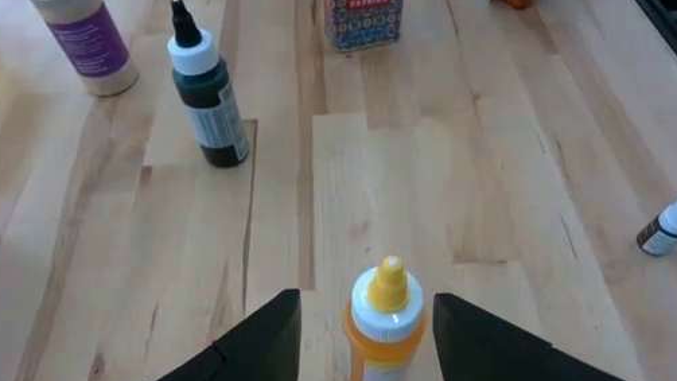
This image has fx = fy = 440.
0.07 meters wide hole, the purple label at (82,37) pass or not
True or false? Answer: true
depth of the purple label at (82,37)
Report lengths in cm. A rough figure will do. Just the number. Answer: 33
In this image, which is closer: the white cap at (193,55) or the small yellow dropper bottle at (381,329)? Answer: small yellow dropper bottle
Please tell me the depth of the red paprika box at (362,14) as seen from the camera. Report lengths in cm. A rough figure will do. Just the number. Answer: 37
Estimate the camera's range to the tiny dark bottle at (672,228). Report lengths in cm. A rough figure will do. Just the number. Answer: 25
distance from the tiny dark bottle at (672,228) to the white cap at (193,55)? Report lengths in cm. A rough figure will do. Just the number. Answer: 30
